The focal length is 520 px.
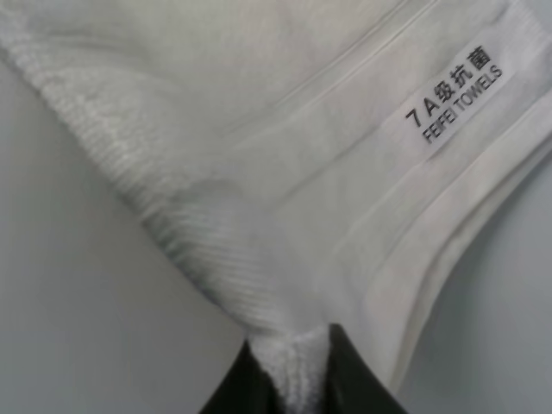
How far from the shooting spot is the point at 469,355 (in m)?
0.289

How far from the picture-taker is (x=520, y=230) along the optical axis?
28.9 cm

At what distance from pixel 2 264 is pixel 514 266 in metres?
0.262

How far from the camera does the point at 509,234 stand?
289 mm

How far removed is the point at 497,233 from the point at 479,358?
69mm

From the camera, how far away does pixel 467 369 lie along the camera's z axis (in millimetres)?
289

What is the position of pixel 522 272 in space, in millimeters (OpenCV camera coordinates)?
(134, 35, 290)

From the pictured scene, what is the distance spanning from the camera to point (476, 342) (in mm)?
289

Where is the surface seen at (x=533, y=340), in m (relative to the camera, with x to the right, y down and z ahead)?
(0.141, 0.072, 0.293)

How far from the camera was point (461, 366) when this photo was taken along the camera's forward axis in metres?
0.288

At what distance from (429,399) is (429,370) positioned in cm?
1.6

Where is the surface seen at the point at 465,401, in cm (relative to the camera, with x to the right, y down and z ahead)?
(10.1, 10.4, 28.8)

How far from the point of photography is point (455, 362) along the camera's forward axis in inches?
11.34

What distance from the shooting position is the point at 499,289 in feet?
0.950

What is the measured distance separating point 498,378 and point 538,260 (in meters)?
0.068

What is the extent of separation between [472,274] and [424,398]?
0.071 meters

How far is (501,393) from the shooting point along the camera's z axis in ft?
0.953
